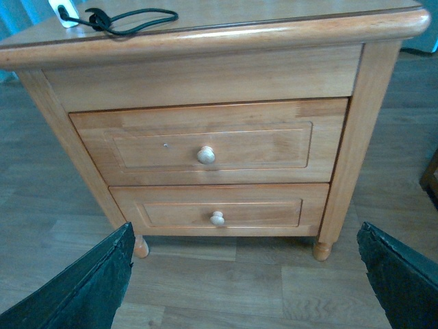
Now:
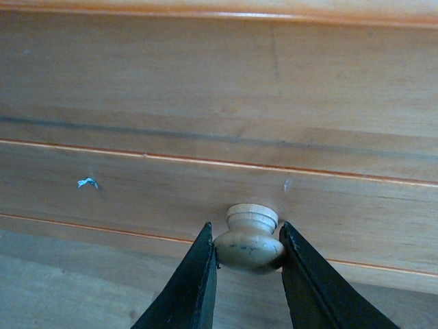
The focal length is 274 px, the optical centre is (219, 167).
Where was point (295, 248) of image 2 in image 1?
on the gripper
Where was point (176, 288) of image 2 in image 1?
on the gripper
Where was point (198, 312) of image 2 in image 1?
on the gripper
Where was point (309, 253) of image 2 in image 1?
on the gripper
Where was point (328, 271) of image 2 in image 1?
on the gripper
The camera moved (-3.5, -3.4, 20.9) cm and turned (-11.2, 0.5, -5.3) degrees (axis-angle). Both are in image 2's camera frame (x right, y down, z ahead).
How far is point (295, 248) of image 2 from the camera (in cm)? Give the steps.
In image 1: it moves with the camera, so can't triangulate
Depth by eye ≈ 8.0 cm
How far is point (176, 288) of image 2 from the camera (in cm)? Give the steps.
In image 1: it moves with the camera, so can't triangulate
Depth by eye ≈ 6.6 cm
